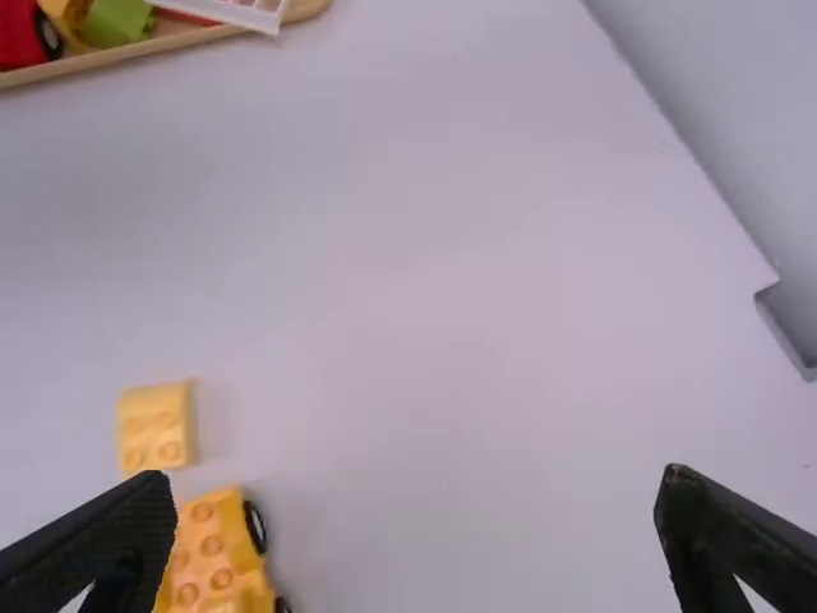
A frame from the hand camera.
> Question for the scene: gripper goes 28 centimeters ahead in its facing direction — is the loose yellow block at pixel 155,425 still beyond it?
no
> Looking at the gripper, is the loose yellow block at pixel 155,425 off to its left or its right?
left
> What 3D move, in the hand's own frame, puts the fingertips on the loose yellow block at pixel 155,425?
left 12.9 centimeters, then down 8.7 centimeters, then forward 12.8 centimeters
